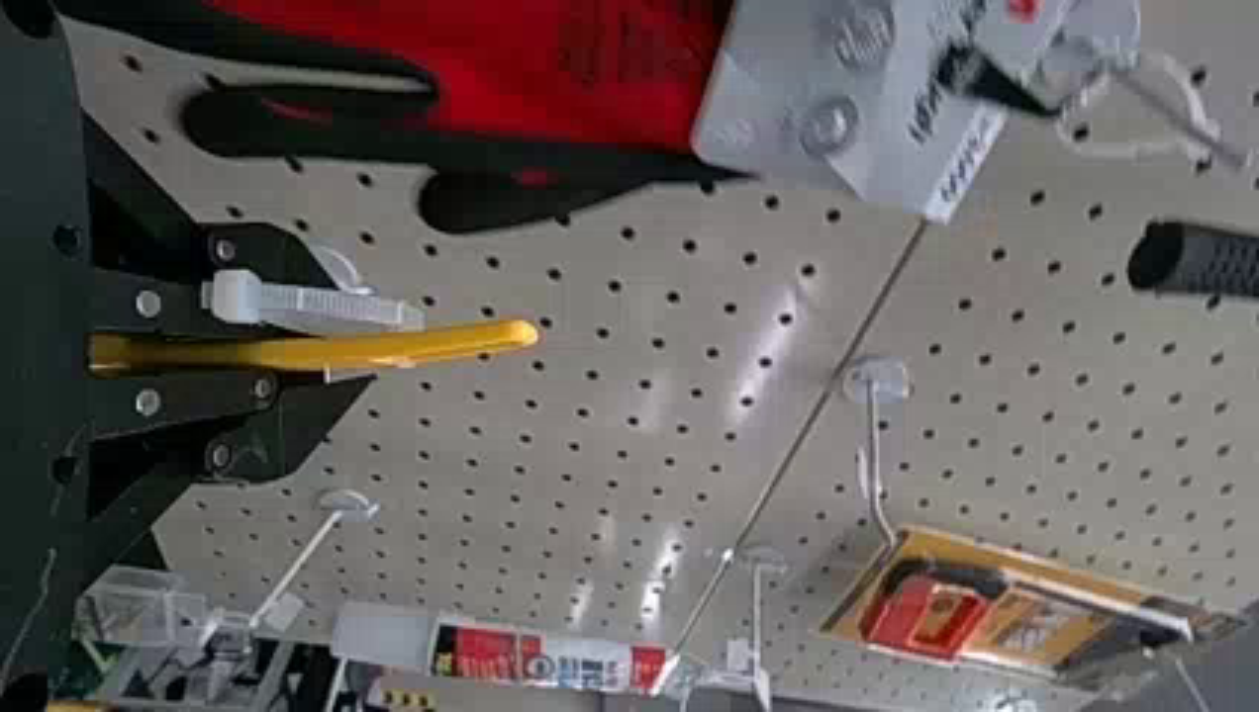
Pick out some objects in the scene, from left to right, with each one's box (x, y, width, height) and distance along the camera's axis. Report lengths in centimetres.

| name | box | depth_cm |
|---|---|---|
| red black work glove | [56, 0, 677, 234] | 14.9 |
| metal pegboard hook | [249, 490, 131, 139] | 41.4 |
| metal pegboard hook | [733, 546, 54, 130] | 45.3 |
| yellow red packaged tool | [823, 528, 421, 163] | 42.0 |
| metal pegboard hook | [843, 356, 69, 190] | 33.8 |
| black tool handle | [882, 558, 128, 44] | 41.3 |
| black tool handle | [935, 44, 131, 75] | 16.1 |
| black tool handle | [1128, 222, 131, 75] | 21.7 |

